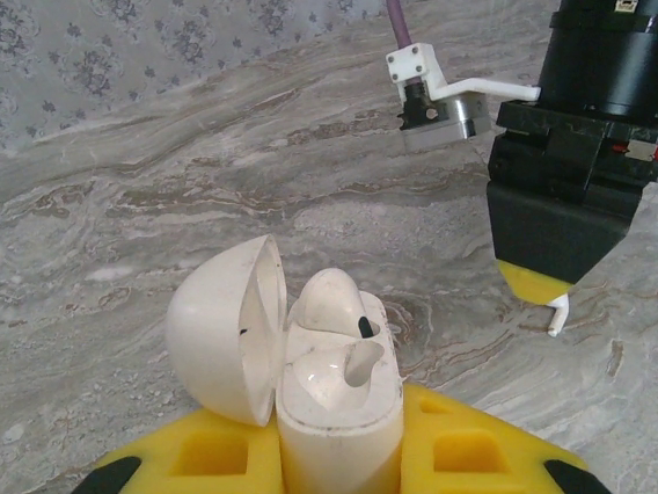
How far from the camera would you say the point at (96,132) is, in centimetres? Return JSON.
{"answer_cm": 47.4}
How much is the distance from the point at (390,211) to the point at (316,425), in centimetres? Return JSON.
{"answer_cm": 28.7}
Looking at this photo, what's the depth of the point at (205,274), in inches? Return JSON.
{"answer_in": 3.0}
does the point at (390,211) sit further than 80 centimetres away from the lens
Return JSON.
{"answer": false}
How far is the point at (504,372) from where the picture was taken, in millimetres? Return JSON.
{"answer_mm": 241}
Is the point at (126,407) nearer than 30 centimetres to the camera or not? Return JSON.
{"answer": true}
